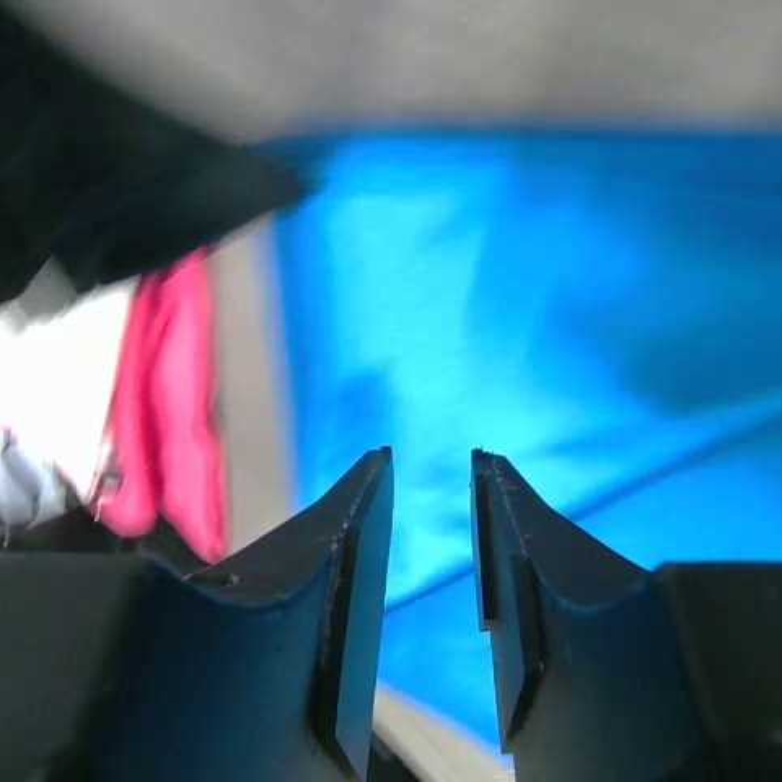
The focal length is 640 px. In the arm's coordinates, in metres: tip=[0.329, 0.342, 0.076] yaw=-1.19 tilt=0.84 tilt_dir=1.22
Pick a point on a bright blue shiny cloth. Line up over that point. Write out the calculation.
Bright blue shiny cloth: pixel (699, 333)
Going straight down, the gripper lands at: (559, 398)
Error right in the picture ≈ 0.039 m
Error up in the picture ≈ 0.027 m
Picture right, in the arm's axes = (cos(yaw), sin(yaw)) = (cos(-1.19), sin(-1.19)) = (0.372, -0.928)
Picture up, in the arm's axes = (-sin(yaw), cos(yaw)) = (0.928, 0.372)
Move = error right × picture right + error up × picture up = 0.039 × (0.372, -0.928) + 0.027 × (0.928, 0.372) = (0.040, -0.026) m
Goal = tip + move = (0.329, 0.342) + (0.040, -0.026) = (0.369, 0.316) m
Length of the move = √(0.040² + (-0.026)²) = 0.048 m
Lined up before the move (within 0.02 m)? 0.048 ≥ 0.02, so no
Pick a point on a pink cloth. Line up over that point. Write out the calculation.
Pink cloth: pixel (165, 465)
Going straight down, the gripper lands at: (559, 398)
Error right in the picture ≈ -0.256 m
Error up in the picture ≈ -0.105 m
Picture right, in the arm's axes = (cos(yaw), sin(yaw)) = (cos(-1.19), sin(-1.19)) = (0.372, -0.928)
Picture up, in the arm's axes = (-sin(yaw), cos(yaw)) = (0.928, 0.372)
Move = error right × picture right + error up × picture up = -0.256 × (0.372, -0.928) + (-0.105) × (0.928, 0.372) = (-0.193, 0.199) m
Goal = tip + move = (0.329, 0.342) + (-0.193, 0.199) = (0.136, 0.541) m
Length of the move = √((-0.193)² + 0.199²) = 0.277 m
Lined up before the move (within 0.02 m)? 0.277 ≥ 0.02, so no
